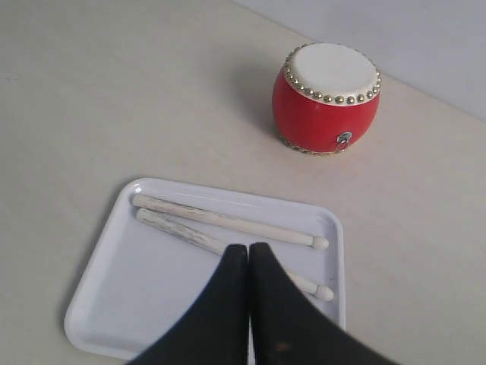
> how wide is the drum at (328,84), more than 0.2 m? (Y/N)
N
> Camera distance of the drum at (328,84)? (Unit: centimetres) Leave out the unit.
44.5
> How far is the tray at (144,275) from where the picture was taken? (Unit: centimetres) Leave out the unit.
38.9
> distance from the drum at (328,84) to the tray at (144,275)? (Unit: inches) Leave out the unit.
11.7
